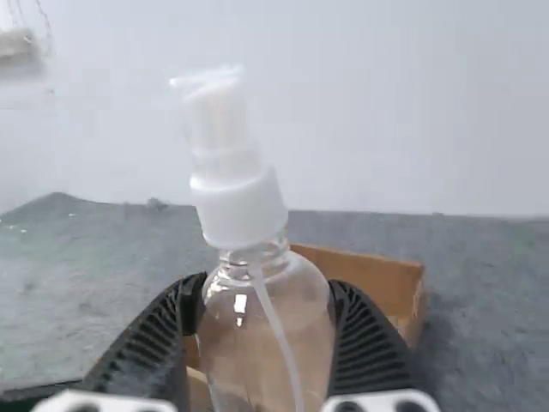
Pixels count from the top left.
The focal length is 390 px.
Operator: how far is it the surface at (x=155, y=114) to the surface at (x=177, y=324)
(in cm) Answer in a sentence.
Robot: In the real scene, the surface at (x=155, y=114) and the surface at (x=177, y=324) are separated by 50.0 centimetres, point to point.
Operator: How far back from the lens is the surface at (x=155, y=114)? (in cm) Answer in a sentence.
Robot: The range from the camera to the surface at (x=155, y=114) is 54.5 centimetres.
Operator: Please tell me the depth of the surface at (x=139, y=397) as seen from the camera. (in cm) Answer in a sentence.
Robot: From the lens, the surface at (x=139, y=397) is about 7.4 centimetres away.
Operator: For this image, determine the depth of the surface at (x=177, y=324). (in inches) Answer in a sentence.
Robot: The surface at (x=177, y=324) has a depth from the camera of 3.8 inches.
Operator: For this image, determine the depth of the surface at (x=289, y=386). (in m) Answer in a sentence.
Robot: The z-distance from the camera to the surface at (x=289, y=386) is 0.098 metres.
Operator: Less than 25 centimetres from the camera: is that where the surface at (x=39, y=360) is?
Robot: No.
